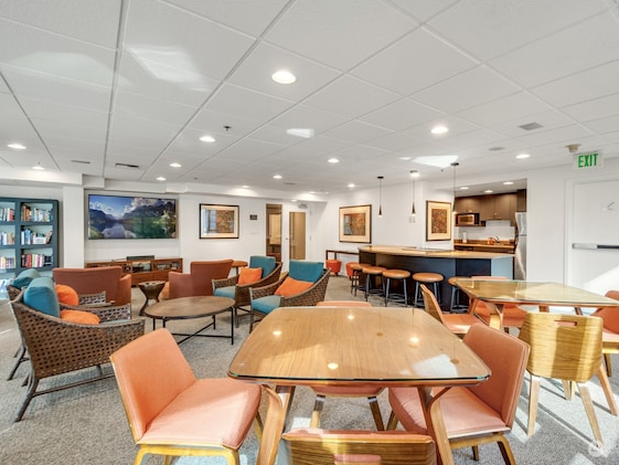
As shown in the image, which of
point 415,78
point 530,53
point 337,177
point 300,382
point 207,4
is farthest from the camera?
point 337,177

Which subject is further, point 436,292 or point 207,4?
point 436,292

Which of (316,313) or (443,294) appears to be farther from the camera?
(443,294)

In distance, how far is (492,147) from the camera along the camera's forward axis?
394 centimetres

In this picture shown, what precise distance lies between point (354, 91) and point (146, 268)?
6546 mm

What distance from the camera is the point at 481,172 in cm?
581

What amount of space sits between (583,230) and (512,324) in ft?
11.5

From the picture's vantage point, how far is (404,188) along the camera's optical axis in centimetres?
719

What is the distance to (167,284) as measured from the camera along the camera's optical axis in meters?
5.21

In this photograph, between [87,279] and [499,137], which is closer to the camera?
[499,137]

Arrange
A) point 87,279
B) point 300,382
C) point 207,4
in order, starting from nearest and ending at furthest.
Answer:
point 300,382 < point 207,4 < point 87,279

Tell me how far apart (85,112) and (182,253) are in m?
5.37

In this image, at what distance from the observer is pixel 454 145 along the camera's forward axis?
3.83 m

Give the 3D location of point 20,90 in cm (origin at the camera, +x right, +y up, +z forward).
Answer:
(-222, 109, 238)

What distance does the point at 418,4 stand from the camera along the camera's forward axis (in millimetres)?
1432

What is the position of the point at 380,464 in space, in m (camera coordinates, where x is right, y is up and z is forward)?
(0.18, -0.58, 0.76)

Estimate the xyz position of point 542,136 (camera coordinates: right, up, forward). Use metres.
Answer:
(2.71, 1.11, 3.44)

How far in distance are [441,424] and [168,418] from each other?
120 centimetres

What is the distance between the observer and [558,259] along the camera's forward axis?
501 cm

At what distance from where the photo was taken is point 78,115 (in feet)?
9.58

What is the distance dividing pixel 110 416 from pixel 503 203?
351 inches

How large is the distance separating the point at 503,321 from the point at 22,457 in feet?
12.0

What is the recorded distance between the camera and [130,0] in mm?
1430
